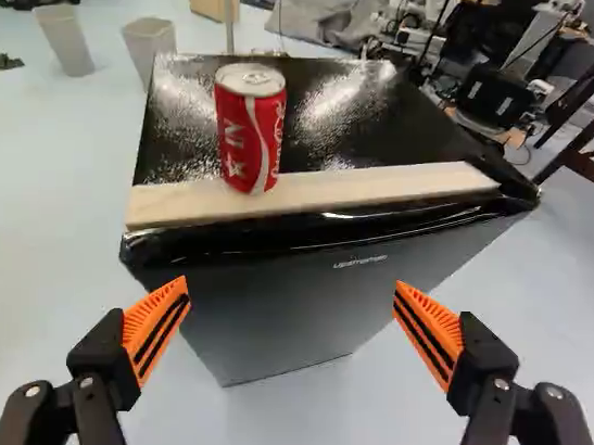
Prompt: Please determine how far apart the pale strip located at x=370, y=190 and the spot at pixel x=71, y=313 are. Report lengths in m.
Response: 1.13 m

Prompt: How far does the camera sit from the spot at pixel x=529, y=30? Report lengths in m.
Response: 1.32 m

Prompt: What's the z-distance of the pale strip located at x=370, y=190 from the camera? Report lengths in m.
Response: 0.30 m

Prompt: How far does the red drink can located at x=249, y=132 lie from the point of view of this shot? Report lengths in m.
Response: 0.22 m

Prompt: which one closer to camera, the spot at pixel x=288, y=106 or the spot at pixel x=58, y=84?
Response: The spot at pixel x=288, y=106

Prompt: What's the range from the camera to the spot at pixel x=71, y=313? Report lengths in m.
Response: 0.90 m

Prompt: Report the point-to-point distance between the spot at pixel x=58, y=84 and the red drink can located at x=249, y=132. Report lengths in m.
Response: 2.51 m

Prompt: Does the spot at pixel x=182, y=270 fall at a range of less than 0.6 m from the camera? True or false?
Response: True

